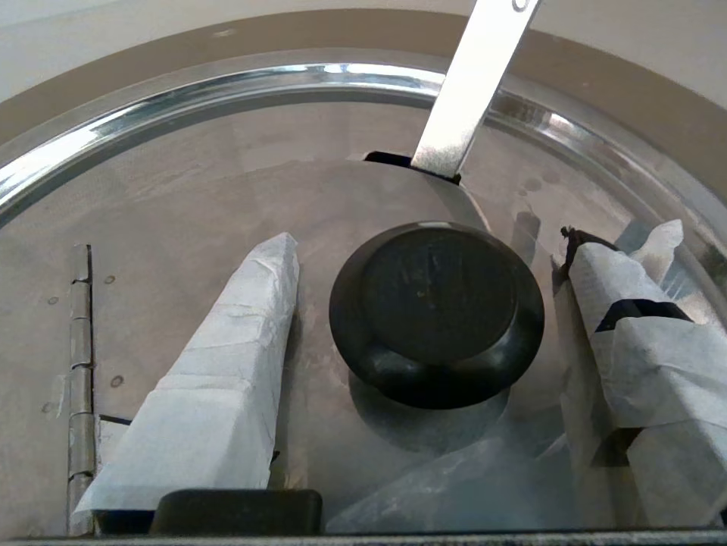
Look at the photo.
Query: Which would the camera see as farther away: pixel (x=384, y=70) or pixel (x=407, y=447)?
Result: Pixel (x=384, y=70)
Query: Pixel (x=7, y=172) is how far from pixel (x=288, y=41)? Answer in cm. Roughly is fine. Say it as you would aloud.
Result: Ten centimetres
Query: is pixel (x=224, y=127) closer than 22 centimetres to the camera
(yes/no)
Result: Yes
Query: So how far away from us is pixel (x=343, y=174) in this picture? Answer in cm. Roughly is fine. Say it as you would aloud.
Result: Fifteen centimetres
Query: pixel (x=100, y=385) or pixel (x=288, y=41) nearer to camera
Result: Pixel (x=100, y=385)
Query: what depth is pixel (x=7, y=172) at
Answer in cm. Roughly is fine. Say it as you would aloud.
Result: Sixteen centimetres
